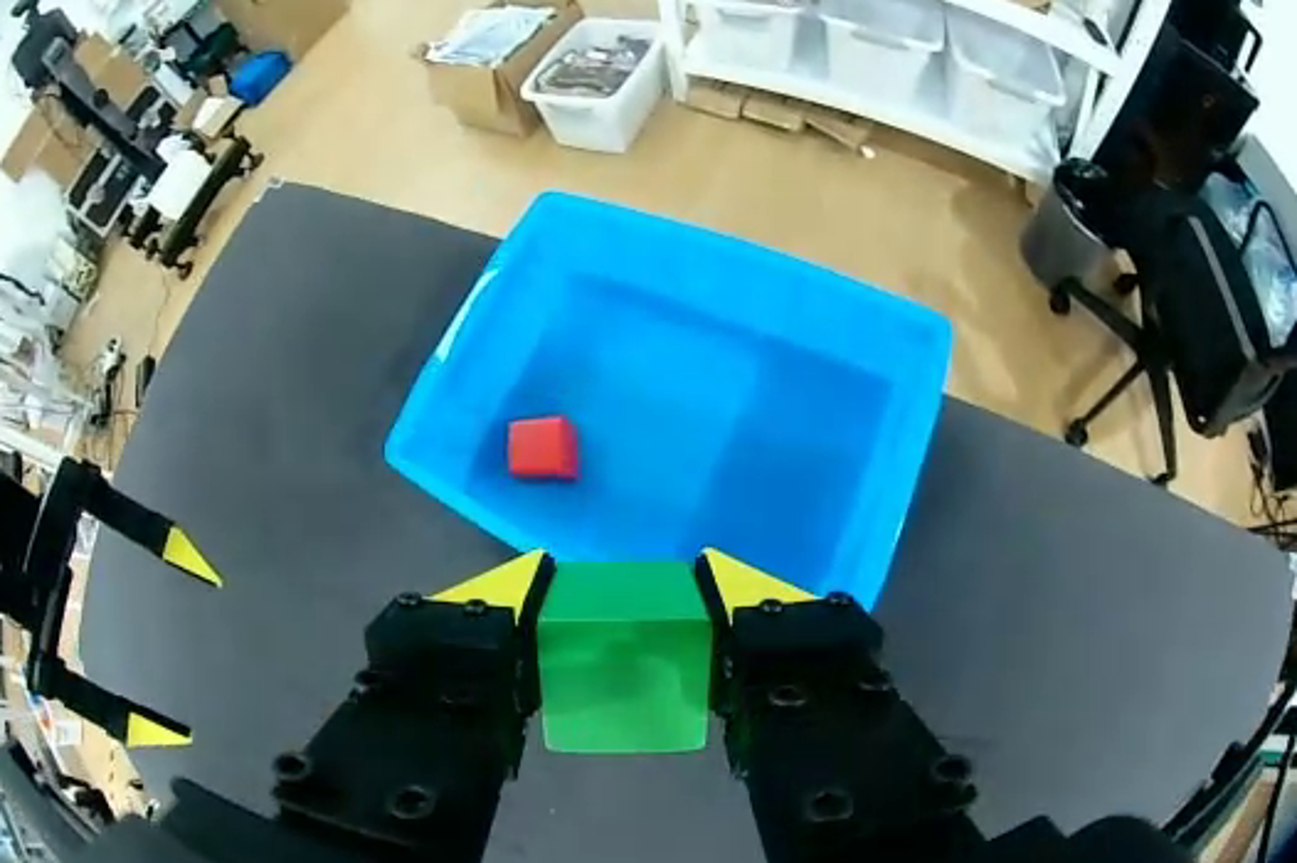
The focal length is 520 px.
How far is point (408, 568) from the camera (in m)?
0.270
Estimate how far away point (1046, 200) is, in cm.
90.4
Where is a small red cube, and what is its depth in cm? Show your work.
Position in the image: (541, 445)
Opposite edges: (509, 449), (575, 449)
Size in the image = 575 - 509 = 66 px
Real size ≈ 3.4 cm
Depth = focal length × real size / size in the image = 520 × 3.4 / 66 = 26.8 cm
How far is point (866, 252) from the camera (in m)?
1.120
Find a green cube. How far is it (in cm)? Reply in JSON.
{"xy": [622, 689], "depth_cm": 8.7}
